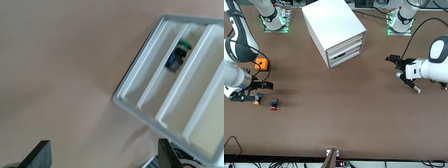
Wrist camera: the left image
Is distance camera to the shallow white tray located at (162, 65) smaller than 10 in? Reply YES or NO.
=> NO.
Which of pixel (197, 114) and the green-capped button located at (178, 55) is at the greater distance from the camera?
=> green-capped button located at (178, 55)
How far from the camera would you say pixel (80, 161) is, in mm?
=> 539
